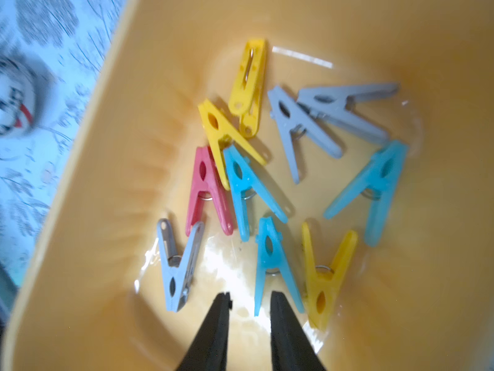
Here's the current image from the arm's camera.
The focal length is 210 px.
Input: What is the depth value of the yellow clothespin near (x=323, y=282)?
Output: The camera is 4.7 inches from the yellow clothespin near (x=323, y=282).
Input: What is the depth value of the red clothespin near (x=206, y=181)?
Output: The camera is 5.3 inches from the red clothespin near (x=206, y=181).
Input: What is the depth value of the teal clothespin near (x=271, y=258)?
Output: The camera is 4.9 inches from the teal clothespin near (x=271, y=258).
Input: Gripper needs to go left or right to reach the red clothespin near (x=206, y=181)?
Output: Left, no doubt.
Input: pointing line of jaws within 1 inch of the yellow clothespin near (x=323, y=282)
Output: no
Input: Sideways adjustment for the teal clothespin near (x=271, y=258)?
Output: 0.5 inches right, roughly.
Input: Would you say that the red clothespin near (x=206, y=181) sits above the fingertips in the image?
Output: Yes.
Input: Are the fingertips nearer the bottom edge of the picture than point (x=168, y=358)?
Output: No.
